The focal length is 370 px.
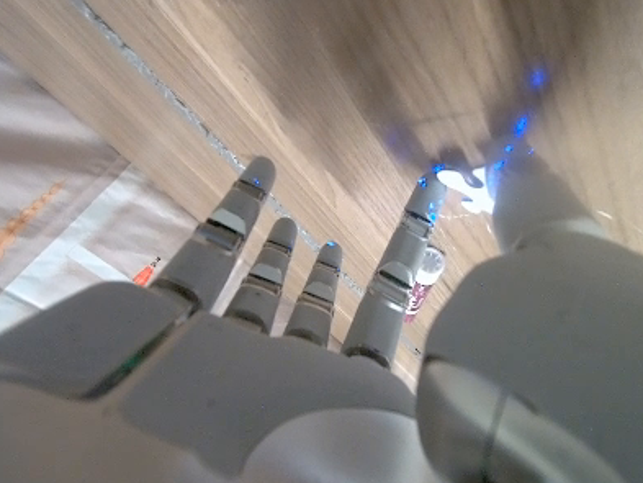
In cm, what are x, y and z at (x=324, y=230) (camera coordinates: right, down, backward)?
(0.4, -0.8, -29.5)

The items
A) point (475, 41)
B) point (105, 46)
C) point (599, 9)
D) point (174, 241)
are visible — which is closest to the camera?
point (599, 9)

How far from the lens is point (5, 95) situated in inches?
16.48

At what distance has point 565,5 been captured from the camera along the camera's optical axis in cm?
9.0

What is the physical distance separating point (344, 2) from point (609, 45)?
81 millimetres

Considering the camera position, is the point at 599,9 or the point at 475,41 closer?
the point at 599,9

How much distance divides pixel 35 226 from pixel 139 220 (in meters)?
0.103

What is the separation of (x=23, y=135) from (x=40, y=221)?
8.7cm

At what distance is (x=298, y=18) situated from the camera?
0.473 ft

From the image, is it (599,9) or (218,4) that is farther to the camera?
(218,4)

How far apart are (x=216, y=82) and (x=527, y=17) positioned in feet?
0.551

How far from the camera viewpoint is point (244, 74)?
194mm

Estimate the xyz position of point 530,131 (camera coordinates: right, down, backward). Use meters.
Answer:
(0.073, -0.035, -0.122)

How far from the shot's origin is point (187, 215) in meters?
0.527

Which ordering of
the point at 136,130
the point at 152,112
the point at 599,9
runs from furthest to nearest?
the point at 136,130, the point at 152,112, the point at 599,9

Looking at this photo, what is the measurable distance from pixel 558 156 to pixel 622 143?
19 millimetres

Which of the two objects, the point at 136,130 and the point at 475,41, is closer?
the point at 475,41

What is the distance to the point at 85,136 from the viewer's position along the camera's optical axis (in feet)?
1.498

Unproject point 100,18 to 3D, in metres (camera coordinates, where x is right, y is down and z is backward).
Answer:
(-0.132, -0.124, -0.235)

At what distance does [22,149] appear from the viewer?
1.391ft

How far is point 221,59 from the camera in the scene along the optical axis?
0.640 feet

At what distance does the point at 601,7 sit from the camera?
85mm

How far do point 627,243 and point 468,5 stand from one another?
0.104m
